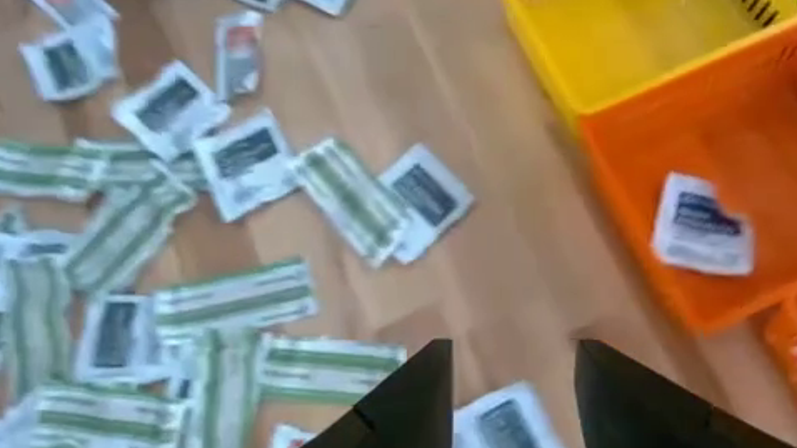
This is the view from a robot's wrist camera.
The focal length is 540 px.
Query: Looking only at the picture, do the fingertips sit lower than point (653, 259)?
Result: Yes.
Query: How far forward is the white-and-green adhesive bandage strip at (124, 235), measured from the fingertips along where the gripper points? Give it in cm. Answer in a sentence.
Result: In the gripper's forward direction, the gap from the tips to the white-and-green adhesive bandage strip at (124, 235) measures 19.8 centimeters.
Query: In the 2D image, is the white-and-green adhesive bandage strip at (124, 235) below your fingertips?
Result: No.
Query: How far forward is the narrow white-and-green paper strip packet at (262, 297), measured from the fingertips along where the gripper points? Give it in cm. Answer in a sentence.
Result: In the gripper's forward direction, the gap from the tips to the narrow white-and-green paper strip packet at (262, 297) measures 17.7 centimeters.
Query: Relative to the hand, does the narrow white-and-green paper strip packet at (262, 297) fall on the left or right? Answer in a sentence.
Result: Aligning the TCP with the narrow white-and-green paper strip packet at (262, 297) requires a shift to the left.
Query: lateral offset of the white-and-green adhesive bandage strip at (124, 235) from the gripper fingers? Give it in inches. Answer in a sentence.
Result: Relative to the jaws, the side-to-side position of the white-and-green adhesive bandage strip at (124, 235) is 8.3 inches left.
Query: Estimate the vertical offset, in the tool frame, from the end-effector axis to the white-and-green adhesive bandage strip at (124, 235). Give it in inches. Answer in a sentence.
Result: In gripper coordinates, the vertical correction needed to align with the white-and-green adhesive bandage strip at (124, 235) is 1.4 inches down.
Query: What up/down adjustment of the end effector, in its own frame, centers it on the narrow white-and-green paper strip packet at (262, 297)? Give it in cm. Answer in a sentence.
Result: The up/down offset of the narrow white-and-green paper strip packet at (262, 297) from the tool axis, in the gripper's own frame, is 6.4 centimeters down.
